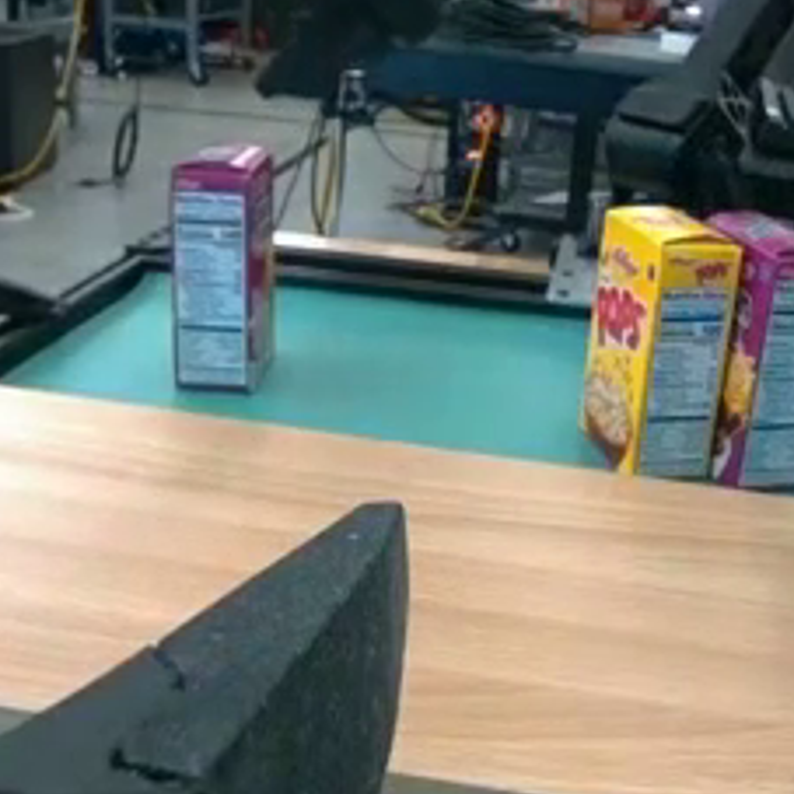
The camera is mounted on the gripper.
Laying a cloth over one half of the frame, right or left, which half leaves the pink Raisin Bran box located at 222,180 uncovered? Right.
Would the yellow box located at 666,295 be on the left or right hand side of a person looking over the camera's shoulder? Right.
